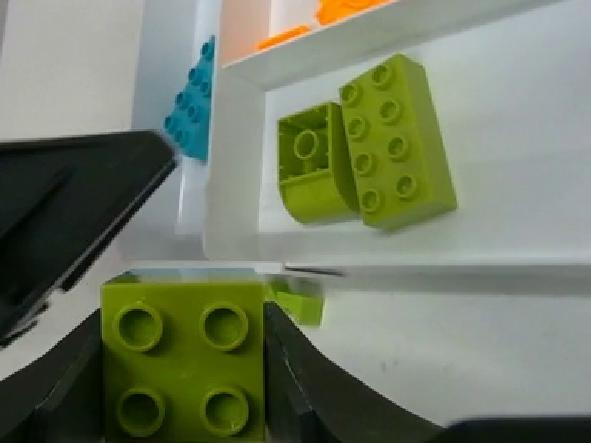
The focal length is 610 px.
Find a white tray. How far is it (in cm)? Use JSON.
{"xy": [567, 99], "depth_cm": 20.7}
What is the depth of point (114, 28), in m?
0.479
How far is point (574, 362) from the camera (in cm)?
19.7
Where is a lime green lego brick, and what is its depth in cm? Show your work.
Position in the image: (183, 342)
Edges: (183, 283), (183, 440)
Span in the image = 440 − 283 = 157 px
Real span ≈ 3.0 cm
Depth = focal length × real span / span in the image = 610 × 3.0 / 157 = 11.7 cm
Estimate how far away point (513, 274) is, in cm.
21.6
